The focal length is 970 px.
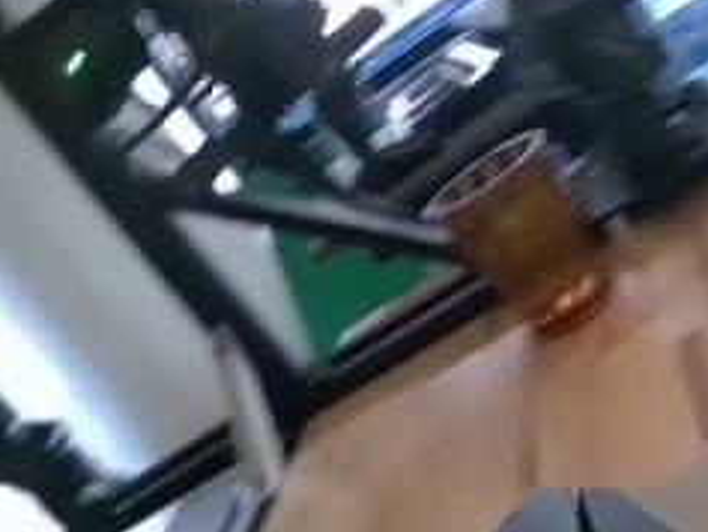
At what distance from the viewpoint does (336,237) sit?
78.1cm

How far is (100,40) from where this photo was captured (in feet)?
2.174

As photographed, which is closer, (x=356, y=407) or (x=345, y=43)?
(x=345, y=43)

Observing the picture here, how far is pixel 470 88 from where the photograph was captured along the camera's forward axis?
1.109 m

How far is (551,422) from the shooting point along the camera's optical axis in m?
0.531

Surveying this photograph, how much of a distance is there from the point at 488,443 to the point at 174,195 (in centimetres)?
33.6

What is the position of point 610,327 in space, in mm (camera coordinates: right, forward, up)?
(161, 589, -38)

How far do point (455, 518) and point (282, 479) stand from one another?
0.850ft

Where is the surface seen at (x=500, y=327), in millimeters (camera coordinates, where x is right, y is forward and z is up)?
(111, 717, -46)

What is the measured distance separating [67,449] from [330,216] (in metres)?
0.333

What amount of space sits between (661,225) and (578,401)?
20.0 cm

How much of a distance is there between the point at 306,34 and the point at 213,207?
17.9 centimetres

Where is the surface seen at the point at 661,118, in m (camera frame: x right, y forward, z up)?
(0.231, 0.712, 0.110)

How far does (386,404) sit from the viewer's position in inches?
28.81

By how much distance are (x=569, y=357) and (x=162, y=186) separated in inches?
13.64

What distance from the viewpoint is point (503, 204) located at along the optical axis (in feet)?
2.028

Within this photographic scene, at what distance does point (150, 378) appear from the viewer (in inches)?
128.86

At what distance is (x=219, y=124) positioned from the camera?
0.669m

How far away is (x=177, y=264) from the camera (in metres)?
0.792
